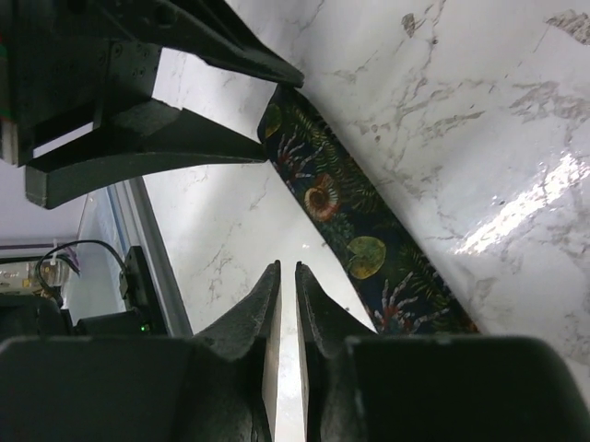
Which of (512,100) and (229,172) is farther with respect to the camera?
(229,172)

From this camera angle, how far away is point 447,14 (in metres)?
0.14

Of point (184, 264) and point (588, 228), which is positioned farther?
point (184, 264)

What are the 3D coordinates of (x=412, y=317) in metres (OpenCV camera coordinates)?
(0.049, 0.039, 0.146)

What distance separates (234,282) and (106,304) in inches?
13.72

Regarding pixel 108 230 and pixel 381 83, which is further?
pixel 108 230

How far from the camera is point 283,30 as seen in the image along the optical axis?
218 mm

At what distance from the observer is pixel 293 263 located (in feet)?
0.70

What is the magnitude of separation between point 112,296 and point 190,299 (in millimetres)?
234

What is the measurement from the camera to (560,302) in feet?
0.38

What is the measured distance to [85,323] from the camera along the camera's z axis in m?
0.33

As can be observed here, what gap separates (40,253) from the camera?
629 mm

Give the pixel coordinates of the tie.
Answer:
[367, 250]

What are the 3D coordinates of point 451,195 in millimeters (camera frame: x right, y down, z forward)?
(63, -10, 142)

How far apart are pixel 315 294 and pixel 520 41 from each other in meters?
0.11

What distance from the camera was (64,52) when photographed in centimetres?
13.6

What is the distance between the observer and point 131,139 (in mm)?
176

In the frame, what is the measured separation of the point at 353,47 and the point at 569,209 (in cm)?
12.0
